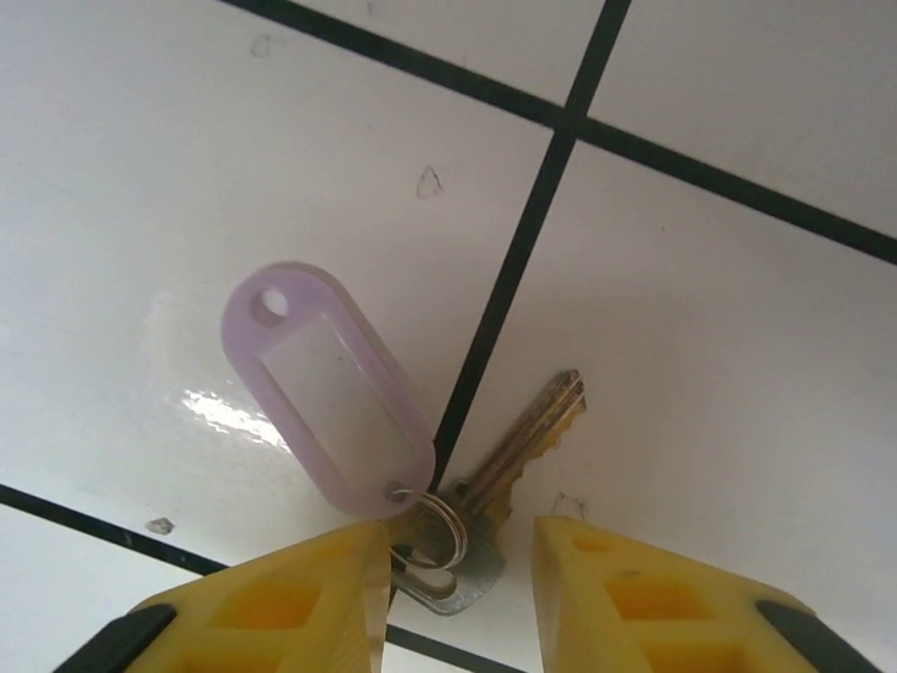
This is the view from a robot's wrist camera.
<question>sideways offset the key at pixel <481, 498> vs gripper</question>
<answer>right by 4 mm</answer>
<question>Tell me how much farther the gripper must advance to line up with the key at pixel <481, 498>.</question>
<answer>11 mm</answer>
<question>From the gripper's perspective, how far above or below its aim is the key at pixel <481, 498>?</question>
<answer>up by 1 mm</answer>
